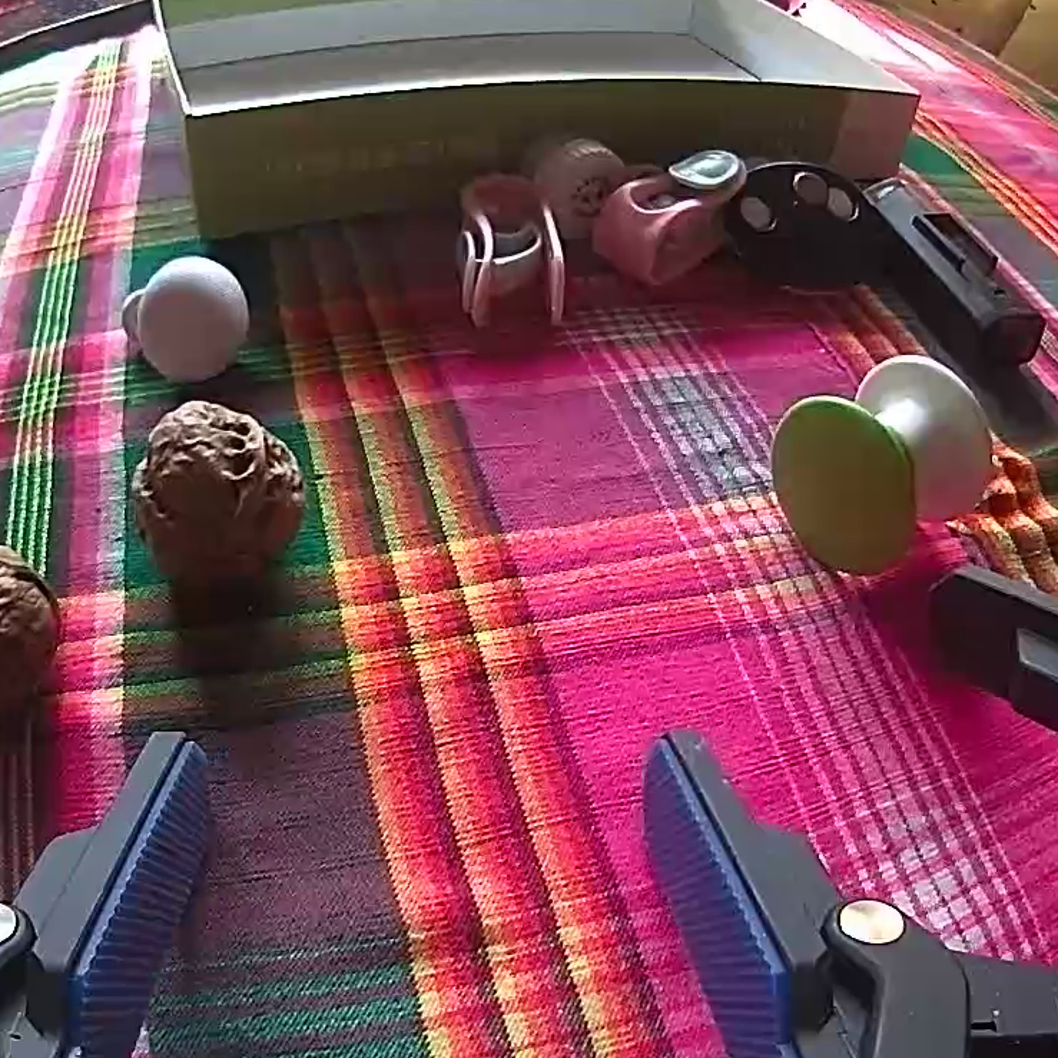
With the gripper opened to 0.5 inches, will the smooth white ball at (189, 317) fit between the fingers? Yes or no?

no

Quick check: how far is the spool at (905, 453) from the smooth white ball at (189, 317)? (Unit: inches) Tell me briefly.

Roughly 5.3 inches.

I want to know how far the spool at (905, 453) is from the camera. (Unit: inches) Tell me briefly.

Depth: 5.0 inches.

